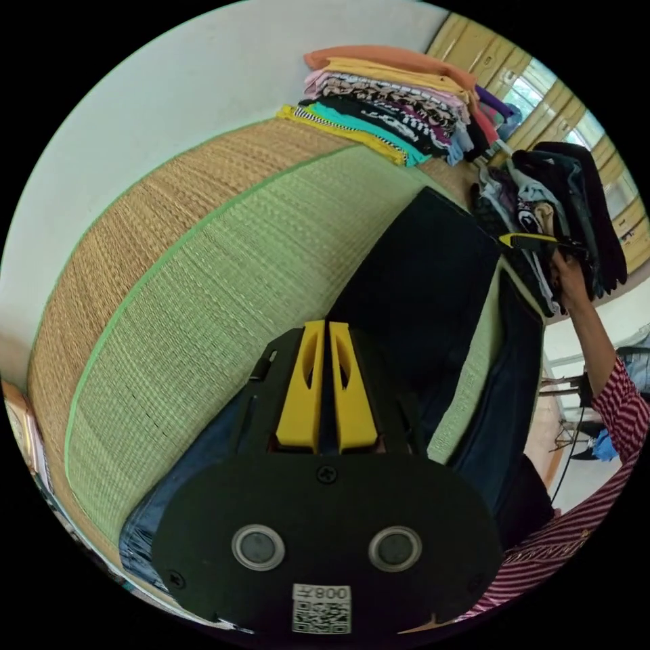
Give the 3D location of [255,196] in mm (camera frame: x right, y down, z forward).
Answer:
(-122, -224, 255)

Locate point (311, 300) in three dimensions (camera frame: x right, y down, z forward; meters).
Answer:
(-0.023, -0.039, 0.234)

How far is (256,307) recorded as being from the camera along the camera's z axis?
0.713ft

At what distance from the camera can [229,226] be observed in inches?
9.18

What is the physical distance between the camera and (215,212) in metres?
0.233

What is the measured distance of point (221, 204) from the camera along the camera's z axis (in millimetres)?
239

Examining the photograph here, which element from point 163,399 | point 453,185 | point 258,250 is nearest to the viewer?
point 163,399

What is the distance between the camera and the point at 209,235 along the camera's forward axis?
22.3 centimetres

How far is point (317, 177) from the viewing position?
0.960ft

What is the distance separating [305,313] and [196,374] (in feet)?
0.494

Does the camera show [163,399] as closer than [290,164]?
Yes

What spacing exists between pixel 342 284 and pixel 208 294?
0.174 meters

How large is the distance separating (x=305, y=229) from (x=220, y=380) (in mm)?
231

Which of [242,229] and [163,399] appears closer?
[163,399]

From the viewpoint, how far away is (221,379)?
191 mm

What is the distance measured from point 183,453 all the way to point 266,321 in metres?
0.195

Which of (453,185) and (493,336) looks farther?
(453,185)

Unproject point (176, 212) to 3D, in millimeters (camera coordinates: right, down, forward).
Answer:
(-255, -197, 218)

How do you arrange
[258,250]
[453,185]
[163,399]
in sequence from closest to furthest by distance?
[163,399]
[258,250]
[453,185]

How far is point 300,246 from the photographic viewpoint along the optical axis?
249 mm

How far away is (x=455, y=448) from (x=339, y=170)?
551 mm

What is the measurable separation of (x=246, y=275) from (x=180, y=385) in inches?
6.20

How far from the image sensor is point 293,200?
0.267 m
